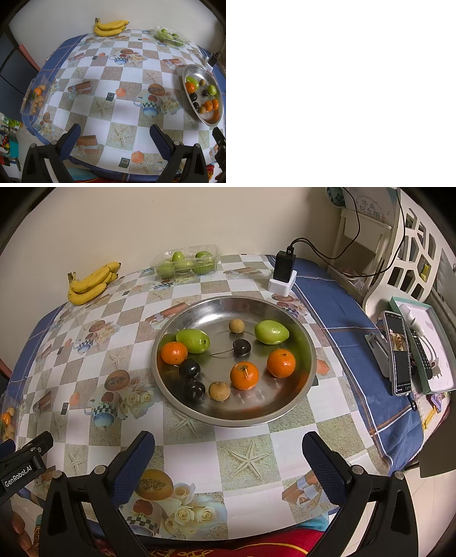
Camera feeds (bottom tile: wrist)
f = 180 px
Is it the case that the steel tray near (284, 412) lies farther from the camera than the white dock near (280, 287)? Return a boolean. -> False
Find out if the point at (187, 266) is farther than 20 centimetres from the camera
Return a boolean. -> True
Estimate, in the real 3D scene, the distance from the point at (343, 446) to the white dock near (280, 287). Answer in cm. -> 33.6
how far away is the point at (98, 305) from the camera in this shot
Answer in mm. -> 374
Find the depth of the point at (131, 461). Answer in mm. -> 74
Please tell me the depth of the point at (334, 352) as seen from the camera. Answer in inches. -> 10.6
